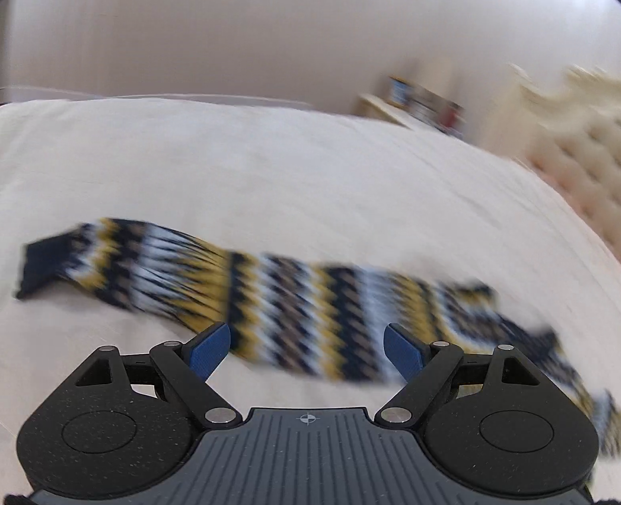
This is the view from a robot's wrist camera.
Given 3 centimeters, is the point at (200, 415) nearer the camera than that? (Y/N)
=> N
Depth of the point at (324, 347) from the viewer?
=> Approx. 23.5 centimeters
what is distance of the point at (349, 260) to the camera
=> Approx. 30.6 centimeters
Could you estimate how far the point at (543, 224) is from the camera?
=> Approx. 61.9 centimeters
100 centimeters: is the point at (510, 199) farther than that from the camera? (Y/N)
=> N
